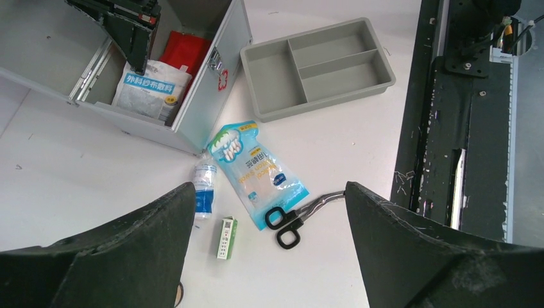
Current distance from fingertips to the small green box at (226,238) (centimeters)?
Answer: 26.6 centimeters.
